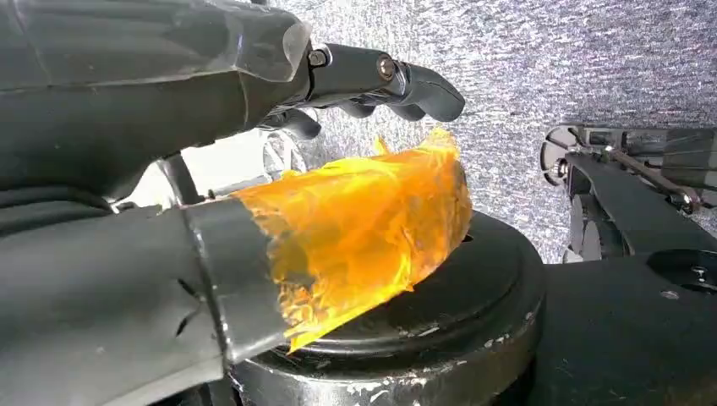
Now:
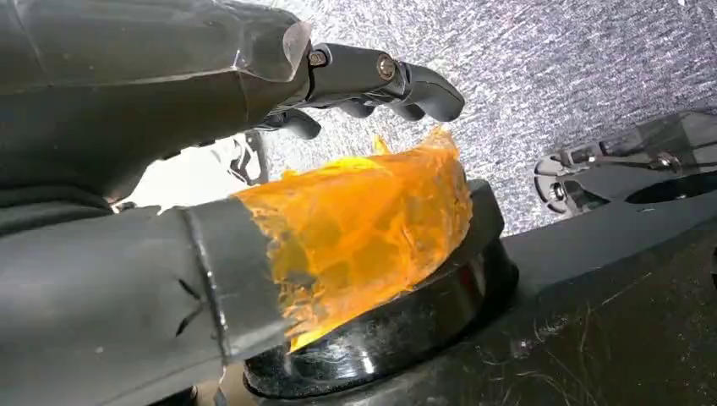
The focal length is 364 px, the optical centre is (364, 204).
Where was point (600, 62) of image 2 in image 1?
[669, 43]
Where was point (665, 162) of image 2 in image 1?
[686, 199]
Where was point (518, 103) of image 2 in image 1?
[561, 58]
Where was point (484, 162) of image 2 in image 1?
[499, 108]
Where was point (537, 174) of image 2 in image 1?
[547, 140]
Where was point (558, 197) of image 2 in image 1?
[559, 174]
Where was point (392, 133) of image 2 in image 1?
[414, 42]
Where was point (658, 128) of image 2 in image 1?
[687, 138]
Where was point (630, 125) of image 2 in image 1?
[662, 123]
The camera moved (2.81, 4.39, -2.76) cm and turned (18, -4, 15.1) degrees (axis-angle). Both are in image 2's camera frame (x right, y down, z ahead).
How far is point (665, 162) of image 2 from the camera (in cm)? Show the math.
In image 1: (686, 199)
Lens distortion: small
With the camera's turn undone = (686, 199) rotated by (-18, 4, -15.1) degrees = (739, 223)
Shift in x = 739 - 665 = 74 px
Pixels from centre = 739 - 364 = 375 px
Depth = (focal length × move right - pixels from centre × move ahead) / shift = (364 × 2.81 - 375 × (-2.76)) / 74 = (1022.84 - (-1035)) / 74 = 2057.84 / 74 = 27.8 cm
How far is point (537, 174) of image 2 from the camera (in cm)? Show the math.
In image 1: (547, 140)
Lens distortion: small
With the camera's turn undone = (547, 140) rotated by (-18, 4, -15.1) degrees = (566, 204)
Shift in y = 204 - 174 = 30 px
Pixels from centre = 204 - 204 = 0 px
Depth = (focal length × move down - pixels from centre × move ahead) / shift = (364 × 4.39 - 0 × (-2.76)) / 30 = (1597.96 - 0) / 30 = 1597.96 / 30 = 53.3 cm
